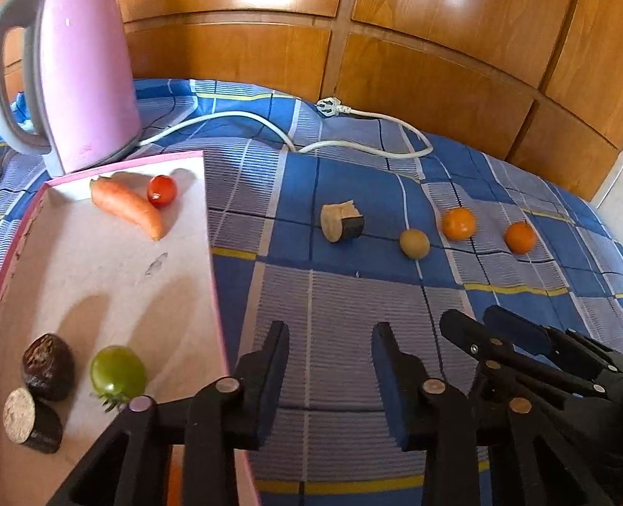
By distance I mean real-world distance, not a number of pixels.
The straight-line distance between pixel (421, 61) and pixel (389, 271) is 358 mm.
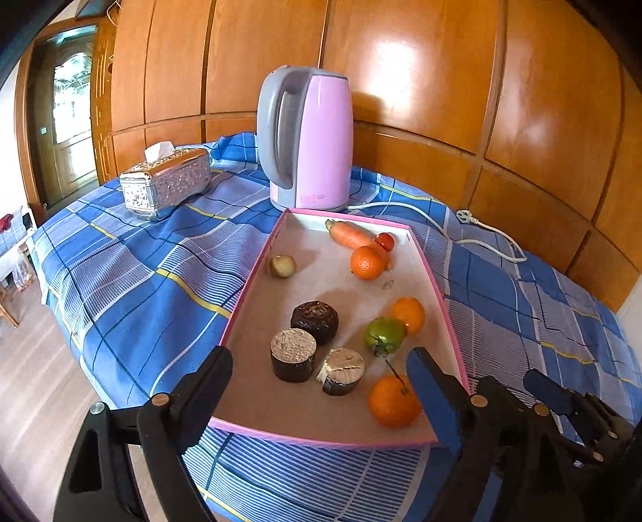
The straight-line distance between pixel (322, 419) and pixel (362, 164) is 529 mm.
